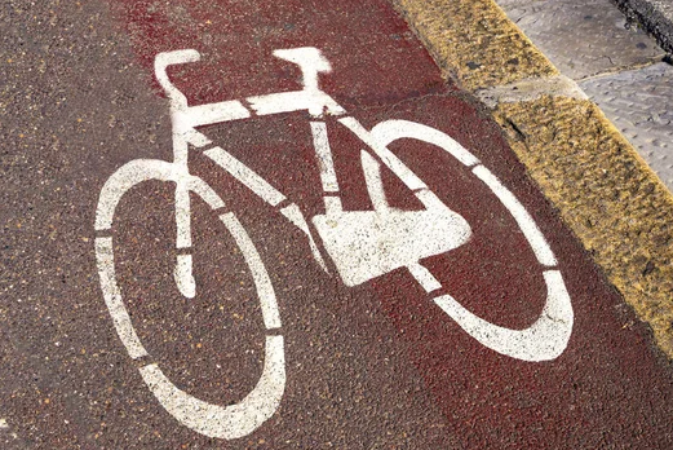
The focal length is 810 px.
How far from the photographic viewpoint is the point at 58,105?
3846 mm

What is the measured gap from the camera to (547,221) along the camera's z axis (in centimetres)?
360

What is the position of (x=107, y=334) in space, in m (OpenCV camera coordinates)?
(-0.86, 0.41, 3.02)

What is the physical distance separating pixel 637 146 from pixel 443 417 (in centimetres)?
184

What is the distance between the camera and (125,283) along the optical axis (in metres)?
3.18

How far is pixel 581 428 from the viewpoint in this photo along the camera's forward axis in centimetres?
294

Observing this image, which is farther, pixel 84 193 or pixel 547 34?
pixel 547 34

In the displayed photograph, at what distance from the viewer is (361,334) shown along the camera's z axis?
3.12 metres

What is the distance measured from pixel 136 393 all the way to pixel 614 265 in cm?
203

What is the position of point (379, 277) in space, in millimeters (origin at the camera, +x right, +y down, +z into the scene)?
(175, 215, 3316)

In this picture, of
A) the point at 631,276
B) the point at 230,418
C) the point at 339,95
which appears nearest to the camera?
the point at 230,418

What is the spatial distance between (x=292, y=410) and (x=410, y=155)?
1.43 m

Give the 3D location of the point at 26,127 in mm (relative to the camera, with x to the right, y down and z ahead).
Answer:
(-1430, -450, 3727)

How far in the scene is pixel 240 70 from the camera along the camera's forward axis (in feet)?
13.6

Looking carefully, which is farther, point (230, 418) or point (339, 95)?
point (339, 95)

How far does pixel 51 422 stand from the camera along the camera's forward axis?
2.77m

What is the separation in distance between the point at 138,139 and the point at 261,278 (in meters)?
0.98

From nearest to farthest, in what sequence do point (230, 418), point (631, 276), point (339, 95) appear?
point (230, 418), point (631, 276), point (339, 95)

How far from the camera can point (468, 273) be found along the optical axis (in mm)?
3375

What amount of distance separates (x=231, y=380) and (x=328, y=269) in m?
0.64

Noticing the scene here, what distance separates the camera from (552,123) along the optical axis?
4.02 metres

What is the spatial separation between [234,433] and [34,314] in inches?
35.9
